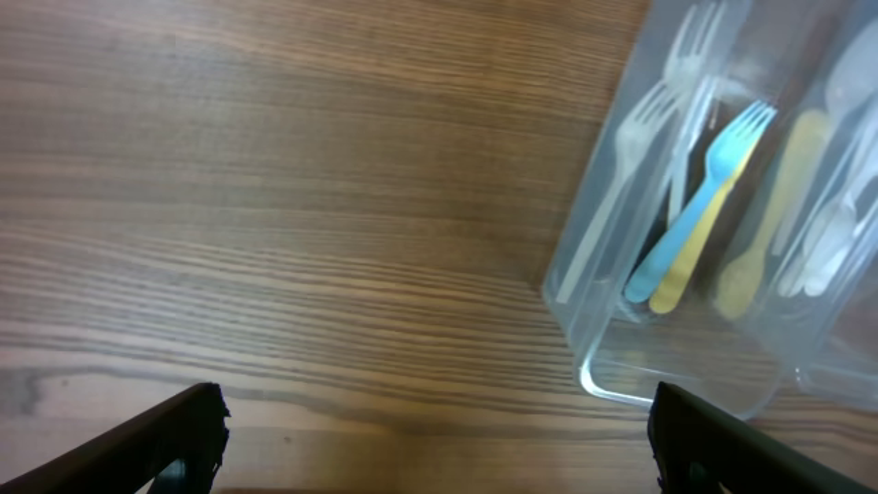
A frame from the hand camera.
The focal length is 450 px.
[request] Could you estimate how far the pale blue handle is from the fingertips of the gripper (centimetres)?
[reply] 29.4cm
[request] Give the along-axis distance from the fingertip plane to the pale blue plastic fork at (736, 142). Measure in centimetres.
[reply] 24.5cm
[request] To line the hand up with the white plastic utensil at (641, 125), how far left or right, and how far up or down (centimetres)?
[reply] 13.9cm to the right; 1.4cm up
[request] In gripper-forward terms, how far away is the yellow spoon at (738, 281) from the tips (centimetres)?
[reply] 23.5cm
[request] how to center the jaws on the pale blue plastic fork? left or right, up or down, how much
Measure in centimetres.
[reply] 21.1cm to the right; 0.2cm up
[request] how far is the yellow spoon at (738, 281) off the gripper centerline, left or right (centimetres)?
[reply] 23.9cm to the right
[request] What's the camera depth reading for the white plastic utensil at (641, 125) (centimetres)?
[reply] 30.5cm
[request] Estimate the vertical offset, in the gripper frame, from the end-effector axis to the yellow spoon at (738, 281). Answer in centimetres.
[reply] 10.7cm down
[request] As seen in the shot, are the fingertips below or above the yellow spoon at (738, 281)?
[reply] below
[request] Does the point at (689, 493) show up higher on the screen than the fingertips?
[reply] no
